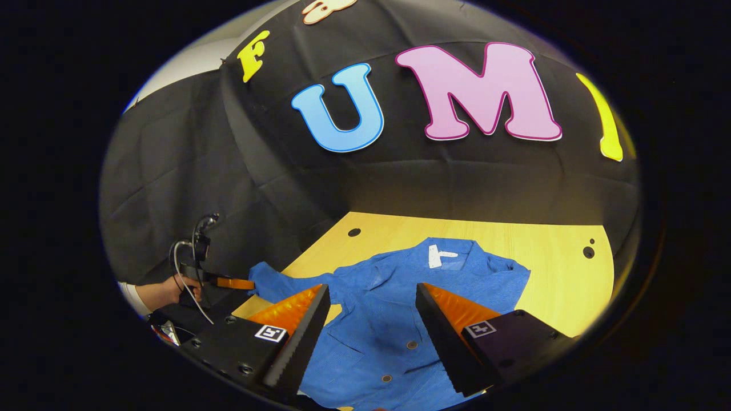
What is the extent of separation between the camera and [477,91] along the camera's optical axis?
264 mm

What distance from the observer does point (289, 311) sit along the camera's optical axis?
9.3 centimetres

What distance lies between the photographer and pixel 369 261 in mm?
530

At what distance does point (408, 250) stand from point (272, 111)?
0.809 meters

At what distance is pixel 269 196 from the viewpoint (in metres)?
0.814

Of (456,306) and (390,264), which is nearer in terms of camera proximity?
(456,306)

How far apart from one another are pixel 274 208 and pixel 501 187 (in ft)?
3.123

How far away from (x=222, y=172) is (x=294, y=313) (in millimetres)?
859

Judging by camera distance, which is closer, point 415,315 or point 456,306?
point 456,306

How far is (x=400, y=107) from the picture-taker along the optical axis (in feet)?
1.327

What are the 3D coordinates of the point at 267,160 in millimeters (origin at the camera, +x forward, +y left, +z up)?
(770, 483, 276)

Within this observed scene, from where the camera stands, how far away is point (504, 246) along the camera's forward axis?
0.405 metres

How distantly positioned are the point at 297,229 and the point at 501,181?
94.8cm

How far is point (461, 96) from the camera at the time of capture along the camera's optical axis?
0.976ft

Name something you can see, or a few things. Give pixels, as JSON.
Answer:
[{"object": "pale wooden table", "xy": [559, 251]}, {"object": "creased black cloth wall", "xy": [171, 171]}]

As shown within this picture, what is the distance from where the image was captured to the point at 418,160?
0.499 meters

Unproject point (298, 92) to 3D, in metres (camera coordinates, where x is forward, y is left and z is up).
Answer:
(0.487, 0.238, 0.469)

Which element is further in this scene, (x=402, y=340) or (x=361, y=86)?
(x=361, y=86)
